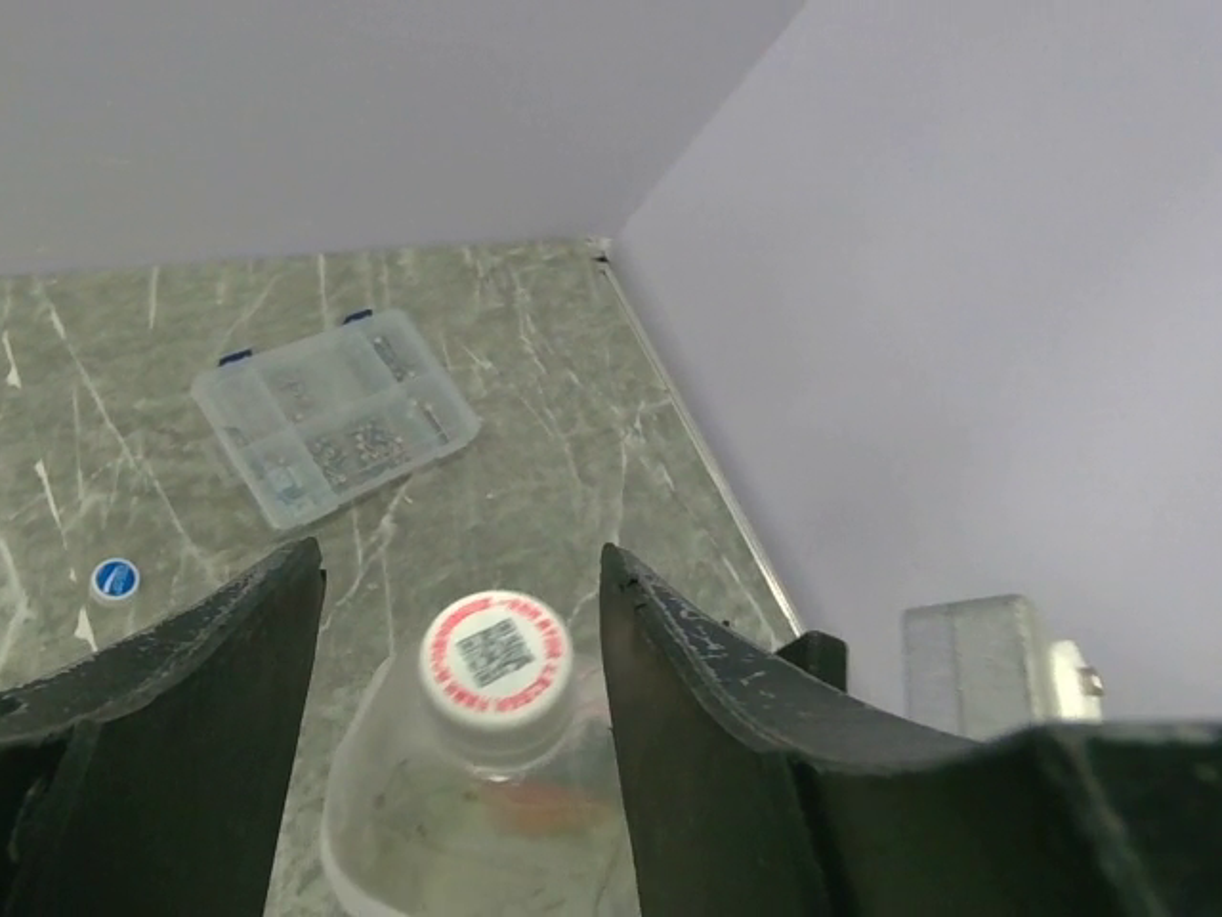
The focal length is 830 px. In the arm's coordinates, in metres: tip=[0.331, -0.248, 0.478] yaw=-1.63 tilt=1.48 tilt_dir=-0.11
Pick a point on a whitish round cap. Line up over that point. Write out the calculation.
Whitish round cap: pixel (499, 654)
Spot straight below the gripper: (144, 864)
Gap right in the image: about 0.012 m
Gap up in the image: about -0.012 m (measured in the arm's xy plane; from this camera angle, the point appears above the landing spot)
Image right, in the arm's axes = (cos(yaw), sin(yaw)) = (cos(-1.63), sin(-1.63)) = (-0.059, -0.998)
Image up, in the arm's axes = (-sin(yaw), cos(yaw)) = (0.998, -0.059)
Move = gap right * image right + gap up * image up = 0.012 * (-0.059, -0.998) + (-0.012) * (0.998, -0.059) = (-0.013, -0.011) m
New position = tip + move = (0.331, -0.248) + (-0.013, -0.011) = (0.318, -0.259) m
Length of the move = sqrt((-0.013)^2 + (-0.011)^2) = 0.017 m
Lined up before moving (within 0.02 m)? 0.017 < 0.02, so yes
